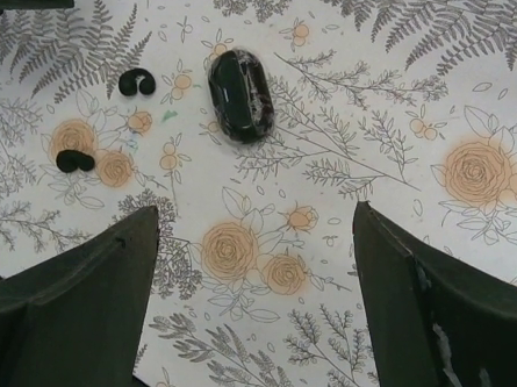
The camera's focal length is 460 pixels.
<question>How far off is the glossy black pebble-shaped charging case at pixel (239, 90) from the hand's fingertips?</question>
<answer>I'd put it at 16.9 cm.</answer>
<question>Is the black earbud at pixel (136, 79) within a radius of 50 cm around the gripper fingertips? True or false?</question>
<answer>True.</answer>
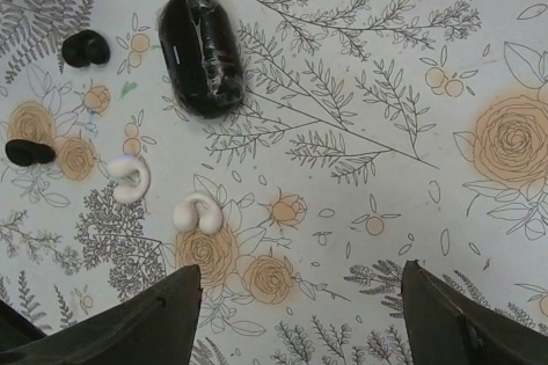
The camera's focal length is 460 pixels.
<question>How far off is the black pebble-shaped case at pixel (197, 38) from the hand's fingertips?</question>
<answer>I'd put it at 14.3 cm.</answer>
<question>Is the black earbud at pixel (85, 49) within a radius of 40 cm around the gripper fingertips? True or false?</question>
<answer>True.</answer>
